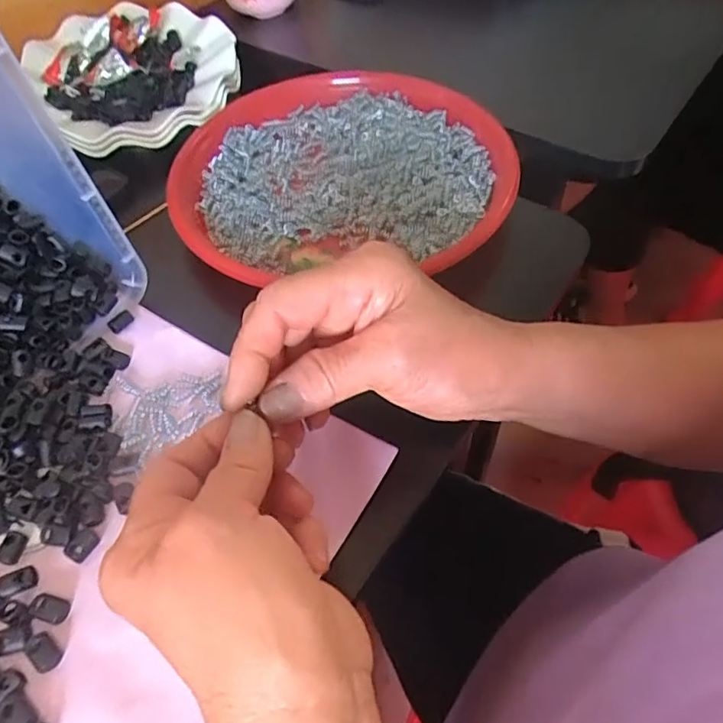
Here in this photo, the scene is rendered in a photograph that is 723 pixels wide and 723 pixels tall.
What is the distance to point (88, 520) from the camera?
11.01 inches

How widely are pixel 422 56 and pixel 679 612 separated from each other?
26.26 inches

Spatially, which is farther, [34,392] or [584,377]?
[34,392]

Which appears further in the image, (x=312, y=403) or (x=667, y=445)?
(x=667, y=445)

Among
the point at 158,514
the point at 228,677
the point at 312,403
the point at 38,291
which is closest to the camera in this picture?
the point at 228,677

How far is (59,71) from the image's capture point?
0.49m

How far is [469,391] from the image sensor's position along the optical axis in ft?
0.80

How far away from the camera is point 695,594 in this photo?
0.23 meters

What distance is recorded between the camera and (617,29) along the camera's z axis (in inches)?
26.08

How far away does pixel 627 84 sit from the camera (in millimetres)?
813

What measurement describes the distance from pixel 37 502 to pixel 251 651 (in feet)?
0.59

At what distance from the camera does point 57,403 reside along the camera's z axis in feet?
1.04

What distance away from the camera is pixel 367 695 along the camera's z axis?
0.595 feet

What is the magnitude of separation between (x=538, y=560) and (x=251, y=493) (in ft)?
1.33

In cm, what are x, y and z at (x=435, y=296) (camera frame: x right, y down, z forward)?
(3.0, -2.7, 23.5)

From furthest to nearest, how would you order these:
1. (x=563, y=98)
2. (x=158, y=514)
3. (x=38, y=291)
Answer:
(x=563, y=98), (x=38, y=291), (x=158, y=514)

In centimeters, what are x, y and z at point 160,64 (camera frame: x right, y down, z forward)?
(-17.1, -25.2, 48.5)

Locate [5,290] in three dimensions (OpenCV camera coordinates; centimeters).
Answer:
(-20.9, -4.2, 33.5)

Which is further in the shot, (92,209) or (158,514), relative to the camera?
(92,209)

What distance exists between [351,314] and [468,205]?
0.633 feet

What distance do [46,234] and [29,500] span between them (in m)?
0.17

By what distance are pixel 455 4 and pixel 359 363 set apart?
513mm

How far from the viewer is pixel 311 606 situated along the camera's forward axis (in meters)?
0.18
